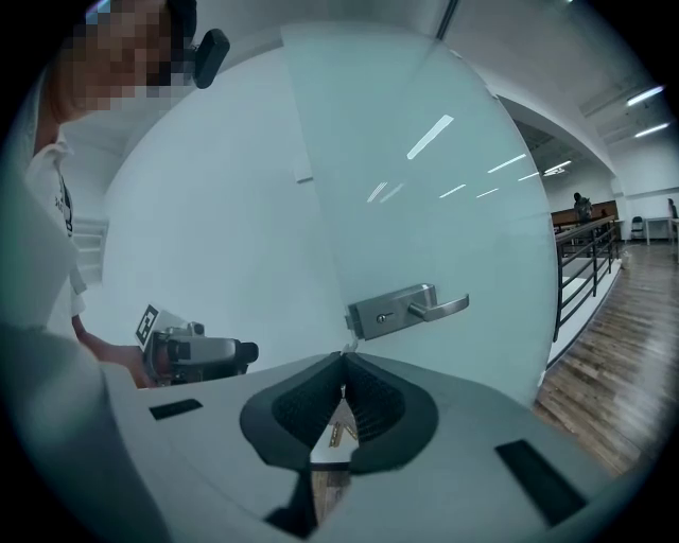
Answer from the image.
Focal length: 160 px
### How far does the lock plate seen at x=386, y=313 lie from the point of view of this shot? A rough figure will do.
I'd estimate 29 centimeters.

### How far does the handle seen at x=441, y=307 lie from the point of view of this shot? A rough figure will do.
I'd estimate 25 centimeters.

### How far does pixel x=316, y=287 lie from the point of view of this shot? A rough figure will do.
I'd estimate 43 centimeters.

